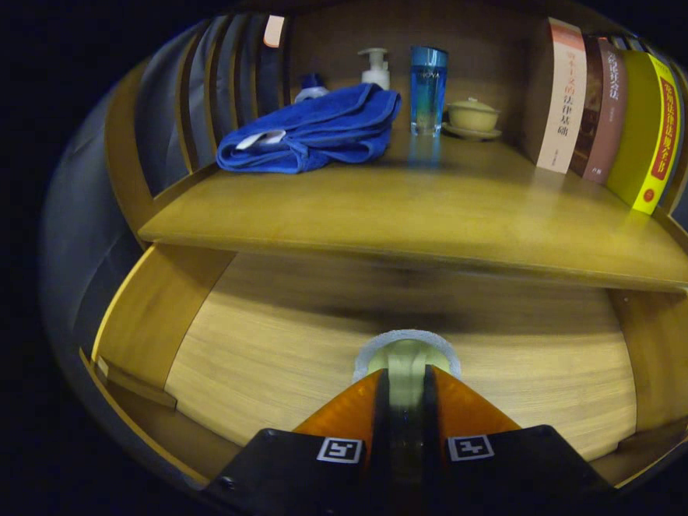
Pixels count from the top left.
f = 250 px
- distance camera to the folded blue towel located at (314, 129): 20.4 centimetres.
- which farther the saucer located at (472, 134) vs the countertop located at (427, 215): The saucer.
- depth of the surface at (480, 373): 15.7 centimetres.
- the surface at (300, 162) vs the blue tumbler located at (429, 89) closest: The surface at (300, 162).
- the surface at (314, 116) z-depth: 21.0 centimetres.
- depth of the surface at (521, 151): 26.4 centimetres.
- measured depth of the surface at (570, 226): 11.6 centimetres.
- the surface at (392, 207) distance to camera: 15.3 centimetres.
